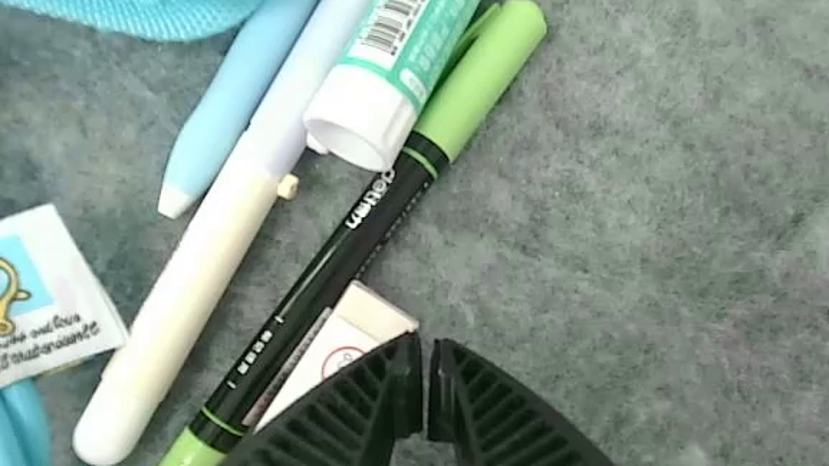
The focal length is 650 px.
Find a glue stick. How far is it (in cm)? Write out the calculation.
Location: (418, 28)
Endpoints: (375, 0), (454, 44)
Apparent size = √((454 - 375)² + (44 - 0)²) = 90 px
Physical size ≈ 1.8 cm
Depth = focal length × physical size / apparent size = 650 × 1.8 / 90 = 13.0 cm
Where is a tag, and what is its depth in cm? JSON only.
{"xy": [51, 302], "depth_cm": 11.7}
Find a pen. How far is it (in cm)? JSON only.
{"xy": [338, 253], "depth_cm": 13.2}
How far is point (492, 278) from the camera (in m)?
0.142
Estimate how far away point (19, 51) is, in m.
0.137
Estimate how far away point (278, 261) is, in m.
0.138
